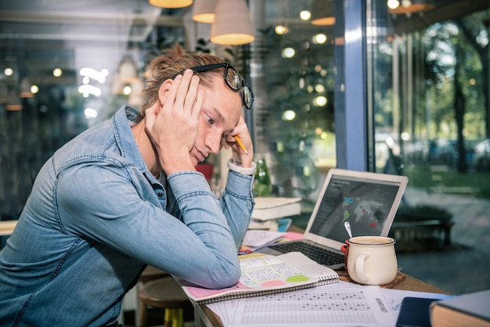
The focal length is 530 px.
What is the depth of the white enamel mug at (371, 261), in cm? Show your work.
Endpoints: (345, 261), (397, 261)
True size: about 12.6 cm
Size in pixels = 397 - 345 = 52 px
Distance from the camera = focal length * true size / size in pixels = 530 * 12.6 / 52 = 128.4 cm
